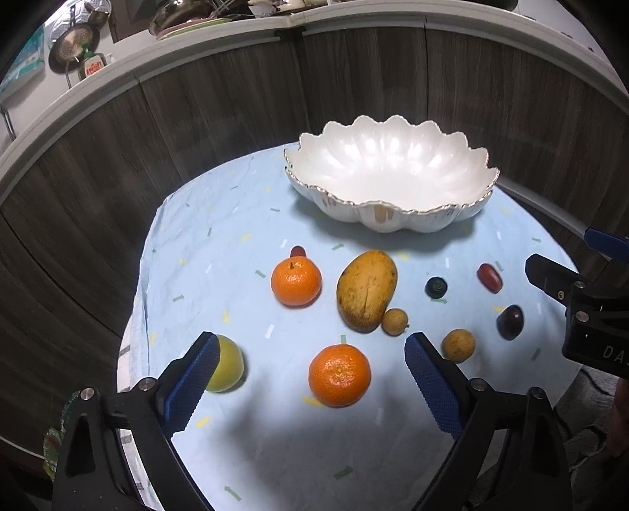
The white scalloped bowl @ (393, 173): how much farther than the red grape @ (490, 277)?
Roughly 14.7 cm farther from the camera.

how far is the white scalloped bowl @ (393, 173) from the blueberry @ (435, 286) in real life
About 21.5 cm apart.

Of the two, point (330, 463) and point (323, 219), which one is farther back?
Point (323, 219) is the more distant one.

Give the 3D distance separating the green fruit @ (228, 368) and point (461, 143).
Straight line: 41.4 cm.

